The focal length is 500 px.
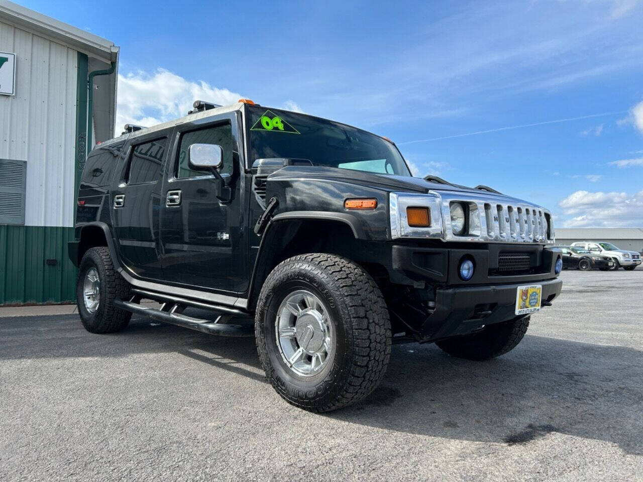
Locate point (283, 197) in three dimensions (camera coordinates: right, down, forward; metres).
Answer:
(-0.24, -0.28, 3.21)

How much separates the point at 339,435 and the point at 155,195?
2.81 m

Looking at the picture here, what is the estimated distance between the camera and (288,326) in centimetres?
318

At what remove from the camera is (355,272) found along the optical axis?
2840 millimetres

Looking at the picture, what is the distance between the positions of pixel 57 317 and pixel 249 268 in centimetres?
459

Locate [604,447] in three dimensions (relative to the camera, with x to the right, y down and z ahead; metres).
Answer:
(1.39, 1.02, 2.48)

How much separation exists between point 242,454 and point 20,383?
80.4 inches

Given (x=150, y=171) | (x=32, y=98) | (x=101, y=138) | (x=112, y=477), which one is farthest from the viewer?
(x=101, y=138)

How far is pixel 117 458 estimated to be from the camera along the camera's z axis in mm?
2311

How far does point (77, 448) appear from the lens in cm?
241

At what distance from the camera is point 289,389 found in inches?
117

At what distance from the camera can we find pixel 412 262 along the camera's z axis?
2.66m

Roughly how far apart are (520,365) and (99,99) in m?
11.4

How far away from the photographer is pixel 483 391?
3398 millimetres

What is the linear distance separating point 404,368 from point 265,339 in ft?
4.51

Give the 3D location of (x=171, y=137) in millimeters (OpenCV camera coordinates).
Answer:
(-1329, -915, 4465)

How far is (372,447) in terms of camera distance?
245cm

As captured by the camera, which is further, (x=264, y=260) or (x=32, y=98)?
(x=32, y=98)

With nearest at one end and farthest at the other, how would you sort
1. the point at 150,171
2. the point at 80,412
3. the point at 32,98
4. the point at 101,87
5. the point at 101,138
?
the point at 80,412, the point at 150,171, the point at 32,98, the point at 101,87, the point at 101,138

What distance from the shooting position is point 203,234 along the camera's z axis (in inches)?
154

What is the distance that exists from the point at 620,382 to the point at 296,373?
241 cm

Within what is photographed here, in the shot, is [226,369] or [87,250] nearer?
[226,369]
